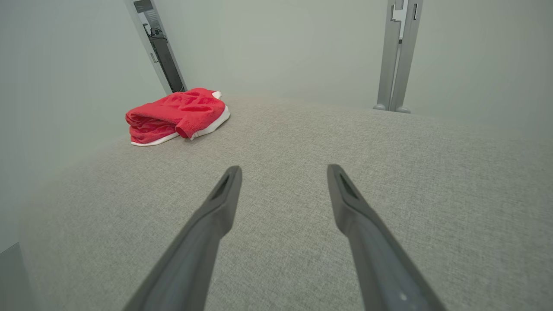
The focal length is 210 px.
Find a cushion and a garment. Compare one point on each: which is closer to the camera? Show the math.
Cushion: pixel (303, 142), depth ≈ 30.4 cm
Garment: pixel (176, 114), depth ≈ 36.7 cm
Compare the depths: 30.4 < 36.7
Closer to the camera: cushion
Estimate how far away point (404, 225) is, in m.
0.18
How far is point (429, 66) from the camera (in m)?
0.54
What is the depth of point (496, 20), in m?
0.42
